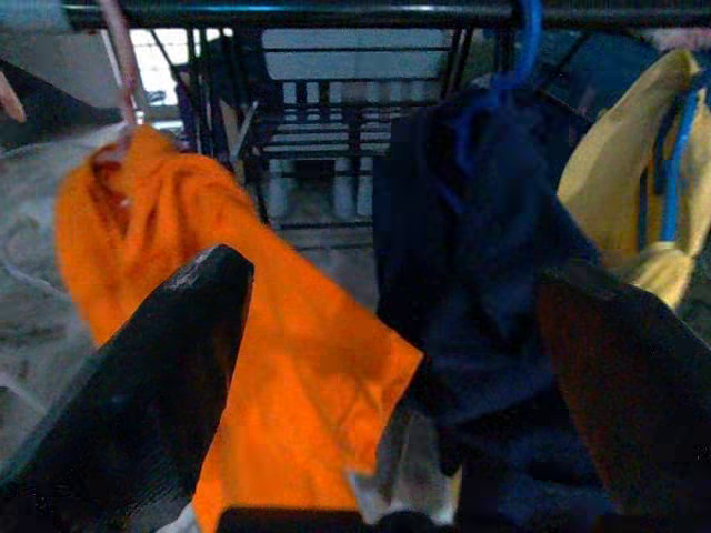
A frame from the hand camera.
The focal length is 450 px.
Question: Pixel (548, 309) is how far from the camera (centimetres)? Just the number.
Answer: 10

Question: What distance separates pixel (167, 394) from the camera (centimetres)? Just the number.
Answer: 7

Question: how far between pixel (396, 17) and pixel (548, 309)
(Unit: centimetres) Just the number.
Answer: 23

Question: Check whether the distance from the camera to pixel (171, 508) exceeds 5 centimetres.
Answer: yes

